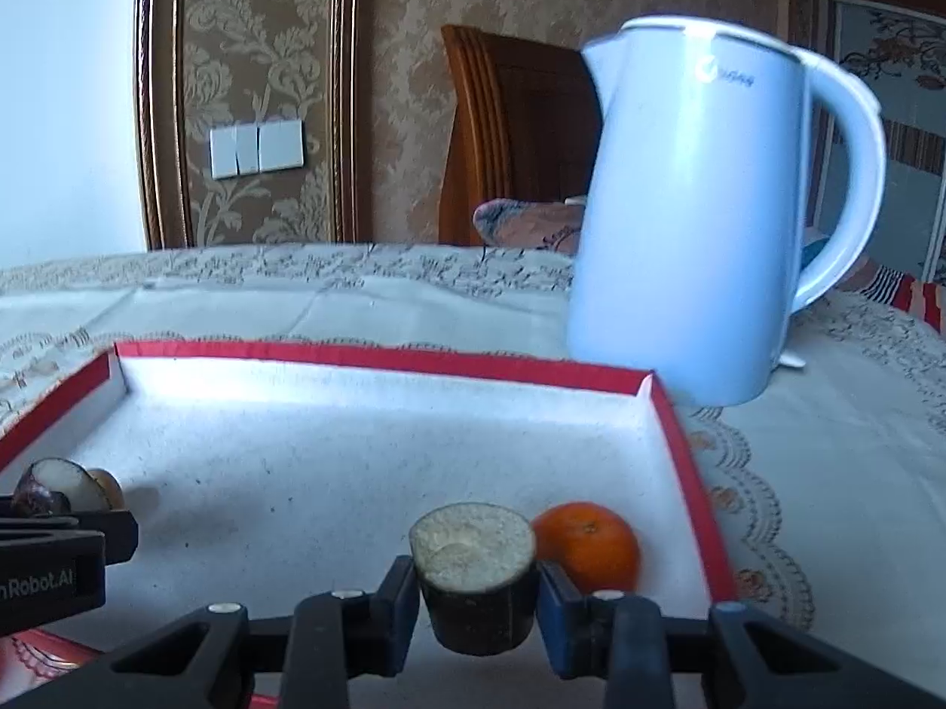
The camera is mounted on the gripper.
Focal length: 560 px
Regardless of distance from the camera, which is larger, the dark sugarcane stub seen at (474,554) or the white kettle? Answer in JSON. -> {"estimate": "white kettle"}
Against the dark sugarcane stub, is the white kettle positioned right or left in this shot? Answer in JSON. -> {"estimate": "right"}
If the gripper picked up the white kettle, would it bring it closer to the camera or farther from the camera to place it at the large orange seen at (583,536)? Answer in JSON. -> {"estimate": "closer"}
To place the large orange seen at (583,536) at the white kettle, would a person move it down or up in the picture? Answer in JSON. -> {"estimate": "up"}
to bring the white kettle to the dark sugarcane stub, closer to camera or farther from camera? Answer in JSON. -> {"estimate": "closer"}
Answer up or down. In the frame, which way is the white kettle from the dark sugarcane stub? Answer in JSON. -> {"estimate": "up"}
